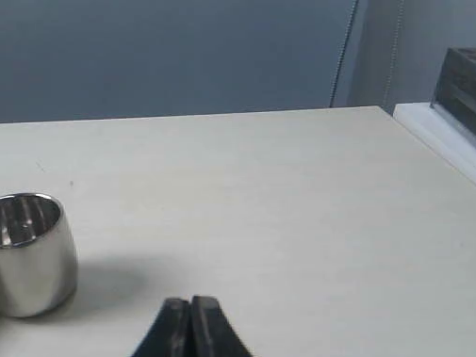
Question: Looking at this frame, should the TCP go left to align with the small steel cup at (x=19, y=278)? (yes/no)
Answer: Yes

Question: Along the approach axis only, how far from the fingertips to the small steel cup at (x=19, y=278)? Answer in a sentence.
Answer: To be level with the small steel cup at (x=19, y=278), the gripper must still advance 7.3 inches.

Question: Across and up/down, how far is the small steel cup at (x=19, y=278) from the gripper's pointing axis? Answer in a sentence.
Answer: To center the small steel cup at (x=19, y=278) on the tool axis, the gripper moves 4.6 inches to the left and 3.5 inches down.

